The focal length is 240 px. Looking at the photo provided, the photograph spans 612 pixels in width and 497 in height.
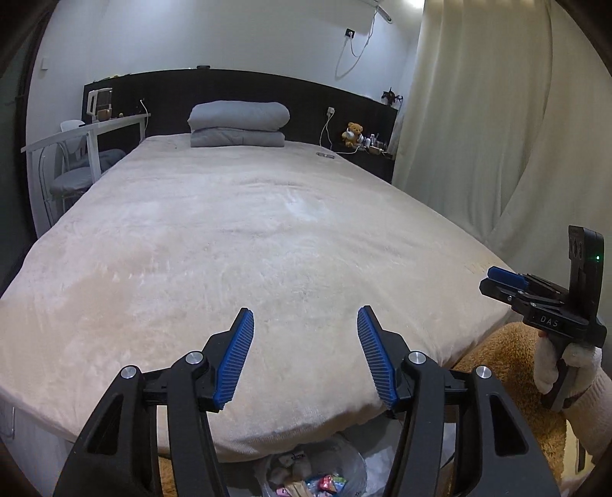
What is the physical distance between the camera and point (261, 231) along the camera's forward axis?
49.1cm

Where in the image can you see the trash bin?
[318, 474]

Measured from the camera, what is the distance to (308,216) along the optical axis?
595 mm

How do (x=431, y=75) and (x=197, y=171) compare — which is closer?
(x=197, y=171)

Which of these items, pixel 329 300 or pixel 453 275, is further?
pixel 453 275

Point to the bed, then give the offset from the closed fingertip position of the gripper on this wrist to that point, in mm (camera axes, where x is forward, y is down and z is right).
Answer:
[268, 237], offset (349, -71, -79)

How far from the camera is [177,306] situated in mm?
298

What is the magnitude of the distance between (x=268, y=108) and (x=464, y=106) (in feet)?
4.707

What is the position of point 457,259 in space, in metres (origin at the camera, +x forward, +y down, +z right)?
(0.615, 0.012, 0.456)

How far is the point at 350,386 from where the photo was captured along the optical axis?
0.878 ft

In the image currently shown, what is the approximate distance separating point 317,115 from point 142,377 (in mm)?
2220

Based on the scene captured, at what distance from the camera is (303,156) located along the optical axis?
4.505 feet

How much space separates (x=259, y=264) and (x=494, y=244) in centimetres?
138.0

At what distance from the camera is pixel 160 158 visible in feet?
3.003

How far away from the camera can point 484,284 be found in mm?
197

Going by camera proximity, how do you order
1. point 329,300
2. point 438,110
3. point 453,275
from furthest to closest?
point 438,110
point 453,275
point 329,300

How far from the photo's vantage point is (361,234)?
0.587m

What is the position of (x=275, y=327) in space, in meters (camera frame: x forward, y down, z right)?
(0.317, 0.101, -0.044)

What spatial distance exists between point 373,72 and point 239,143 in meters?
1.646
